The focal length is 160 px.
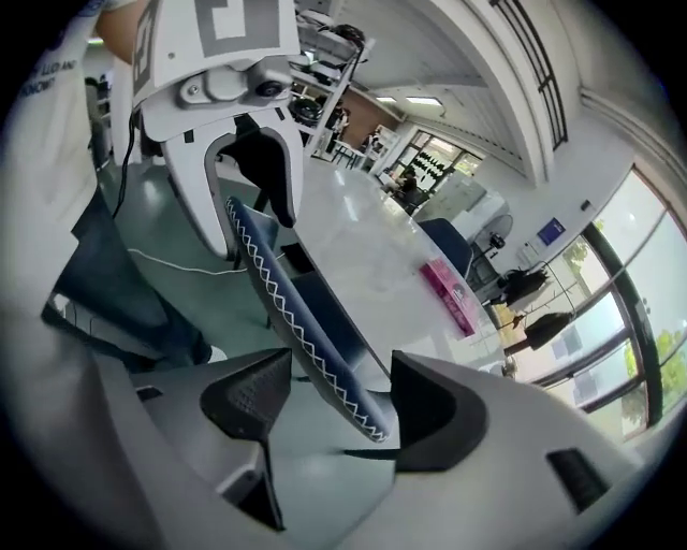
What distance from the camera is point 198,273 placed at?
804 millimetres

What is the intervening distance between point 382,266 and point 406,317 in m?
0.12

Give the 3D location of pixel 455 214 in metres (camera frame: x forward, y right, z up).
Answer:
(2.875, 2.354, 1.248)

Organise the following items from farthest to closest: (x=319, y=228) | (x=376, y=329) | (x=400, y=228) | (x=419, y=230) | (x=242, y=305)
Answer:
(x=242, y=305)
(x=419, y=230)
(x=400, y=228)
(x=319, y=228)
(x=376, y=329)

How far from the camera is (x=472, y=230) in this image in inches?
97.61

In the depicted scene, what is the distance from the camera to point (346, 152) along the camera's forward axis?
13.567 feet

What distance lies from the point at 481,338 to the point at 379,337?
47.3cm

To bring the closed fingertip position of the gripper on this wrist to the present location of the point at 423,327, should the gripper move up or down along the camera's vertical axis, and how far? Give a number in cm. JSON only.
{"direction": "down", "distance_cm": 5.9}

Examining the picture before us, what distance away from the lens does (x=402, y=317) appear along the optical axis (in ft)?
0.98

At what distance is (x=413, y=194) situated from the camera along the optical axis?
3.59 metres

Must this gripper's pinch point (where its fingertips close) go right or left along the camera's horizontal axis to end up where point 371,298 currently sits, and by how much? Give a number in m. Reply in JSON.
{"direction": "right", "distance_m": 0.060}

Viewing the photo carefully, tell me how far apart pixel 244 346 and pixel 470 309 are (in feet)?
3.33

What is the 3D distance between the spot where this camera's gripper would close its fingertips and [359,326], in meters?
0.14

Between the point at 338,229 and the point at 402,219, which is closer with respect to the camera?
the point at 338,229

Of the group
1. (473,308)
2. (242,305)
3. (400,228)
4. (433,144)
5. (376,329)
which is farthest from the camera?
(433,144)

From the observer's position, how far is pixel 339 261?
1.007ft

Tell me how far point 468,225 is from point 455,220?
0.977 feet

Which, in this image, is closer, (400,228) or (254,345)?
(400,228)

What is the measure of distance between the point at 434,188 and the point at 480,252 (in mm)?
2758

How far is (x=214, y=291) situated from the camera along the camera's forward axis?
0.81 metres

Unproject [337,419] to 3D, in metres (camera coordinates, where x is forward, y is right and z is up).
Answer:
(0.706, -0.027, -0.786)

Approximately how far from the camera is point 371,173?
18.680ft

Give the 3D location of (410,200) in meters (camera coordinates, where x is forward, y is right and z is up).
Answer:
(3.573, 1.647, 1.791)

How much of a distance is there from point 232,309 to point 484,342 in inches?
46.81

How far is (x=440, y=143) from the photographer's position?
149.39 inches

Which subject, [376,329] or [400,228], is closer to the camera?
[376,329]

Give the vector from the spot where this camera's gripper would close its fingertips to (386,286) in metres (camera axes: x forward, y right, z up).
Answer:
(0.226, 0.100, 0.028)
